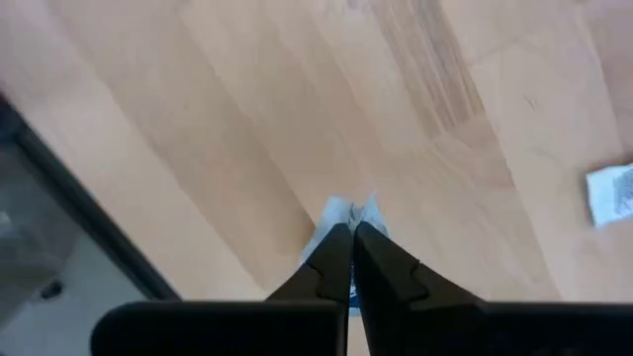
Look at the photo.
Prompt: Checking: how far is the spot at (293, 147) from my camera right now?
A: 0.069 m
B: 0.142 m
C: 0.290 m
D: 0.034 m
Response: B

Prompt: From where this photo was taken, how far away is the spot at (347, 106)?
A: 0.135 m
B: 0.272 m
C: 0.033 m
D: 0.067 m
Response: A

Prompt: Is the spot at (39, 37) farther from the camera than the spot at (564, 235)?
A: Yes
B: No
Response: B

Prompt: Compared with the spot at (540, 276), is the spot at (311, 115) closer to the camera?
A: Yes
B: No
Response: A

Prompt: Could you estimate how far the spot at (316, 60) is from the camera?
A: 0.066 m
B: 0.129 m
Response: B

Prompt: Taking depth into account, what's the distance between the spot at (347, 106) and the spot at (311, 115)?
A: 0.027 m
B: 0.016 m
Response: B

